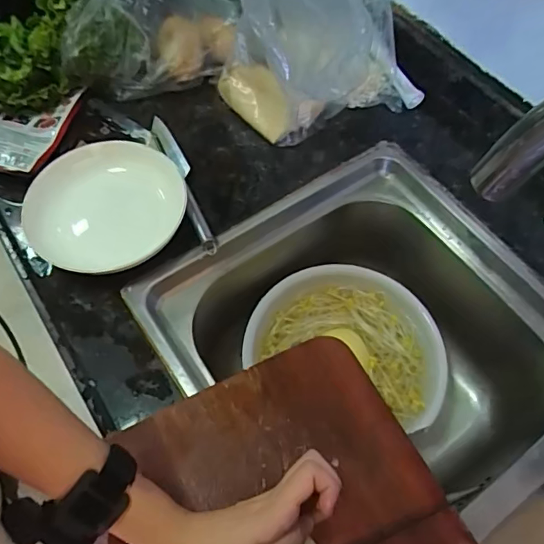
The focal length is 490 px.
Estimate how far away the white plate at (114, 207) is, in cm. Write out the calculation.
Edge pixels: (22, 204), (187, 204)
Physical size ≈ 18.4 cm
Apparent size = 187 - 22 = 165 px
Distance from the camera = focal length × physical size / apparent size = 490 × 18.4 / 165 = 54.6 cm
